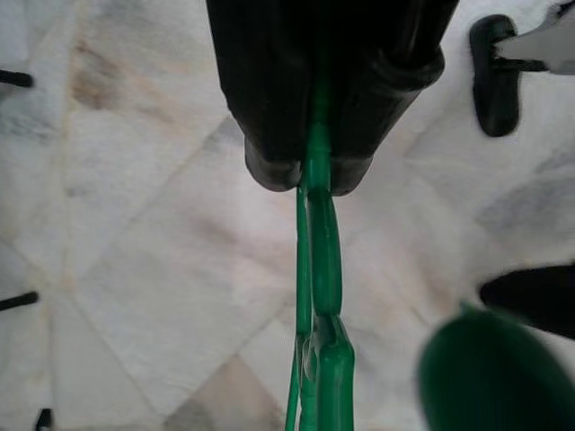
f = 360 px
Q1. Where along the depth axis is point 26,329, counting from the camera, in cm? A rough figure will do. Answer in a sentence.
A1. Point 26,329 appears at a camera distance of 75cm.

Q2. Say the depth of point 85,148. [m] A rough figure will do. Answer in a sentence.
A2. From the lens, point 85,148 is about 0.64m away.

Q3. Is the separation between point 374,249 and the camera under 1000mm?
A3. Yep

